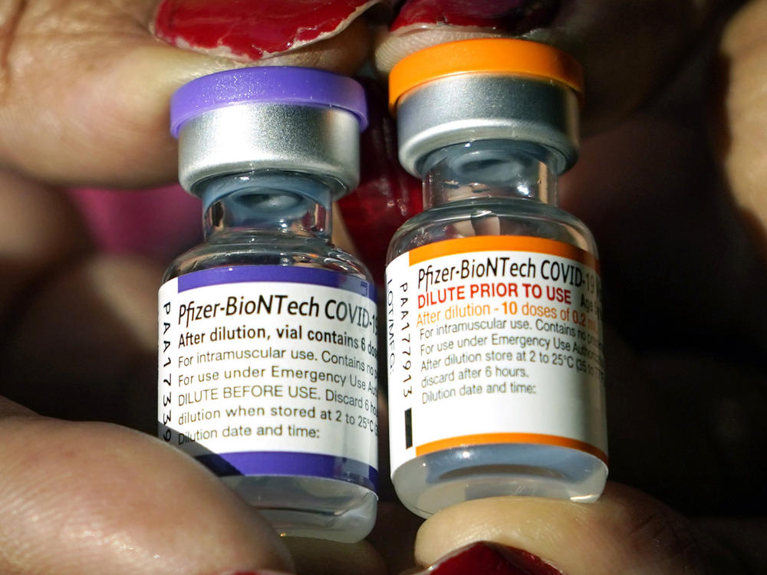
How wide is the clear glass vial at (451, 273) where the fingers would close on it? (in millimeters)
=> About 17 mm
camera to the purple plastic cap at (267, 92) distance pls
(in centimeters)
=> About 13.4 cm
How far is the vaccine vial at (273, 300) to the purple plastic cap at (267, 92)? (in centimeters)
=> About 1.7 cm
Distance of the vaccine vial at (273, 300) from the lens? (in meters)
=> About 0.131 m
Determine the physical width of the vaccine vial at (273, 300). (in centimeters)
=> About 1.7 cm
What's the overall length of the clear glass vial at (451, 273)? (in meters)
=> About 0.035 m
